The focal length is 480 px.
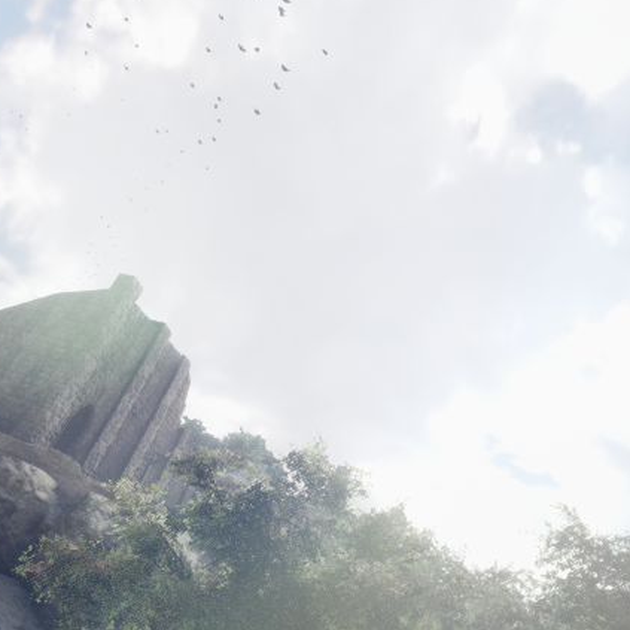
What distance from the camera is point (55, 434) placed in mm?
26565

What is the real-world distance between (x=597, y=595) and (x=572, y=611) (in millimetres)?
534

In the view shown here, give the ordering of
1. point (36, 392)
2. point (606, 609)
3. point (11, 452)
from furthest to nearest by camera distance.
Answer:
point (36, 392)
point (11, 452)
point (606, 609)

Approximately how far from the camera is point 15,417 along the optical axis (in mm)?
25669

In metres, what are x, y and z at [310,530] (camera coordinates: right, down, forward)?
(-0.15, 4.85, 10.34)

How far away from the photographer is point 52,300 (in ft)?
102

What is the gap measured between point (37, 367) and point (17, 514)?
11.8 meters

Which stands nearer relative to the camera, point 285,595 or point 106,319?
point 285,595

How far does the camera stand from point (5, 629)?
15089 mm

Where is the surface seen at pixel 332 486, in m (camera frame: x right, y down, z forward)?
(0.34, 3.77, 10.21)

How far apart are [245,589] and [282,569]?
97 cm

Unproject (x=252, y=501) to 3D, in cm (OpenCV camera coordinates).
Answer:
(-144, 416, 1025)

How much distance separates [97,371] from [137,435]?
7.21m

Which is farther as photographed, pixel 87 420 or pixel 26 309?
pixel 26 309

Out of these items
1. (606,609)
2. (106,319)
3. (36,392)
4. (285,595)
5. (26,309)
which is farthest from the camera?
(26,309)

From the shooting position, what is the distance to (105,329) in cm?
2881

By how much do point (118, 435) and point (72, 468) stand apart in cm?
1020

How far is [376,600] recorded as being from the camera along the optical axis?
701cm

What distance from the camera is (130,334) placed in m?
31.6

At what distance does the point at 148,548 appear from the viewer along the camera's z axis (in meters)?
11.3

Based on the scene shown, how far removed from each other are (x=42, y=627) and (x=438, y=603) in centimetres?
1791

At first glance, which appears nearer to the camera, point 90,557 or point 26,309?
point 90,557

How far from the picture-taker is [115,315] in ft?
96.9
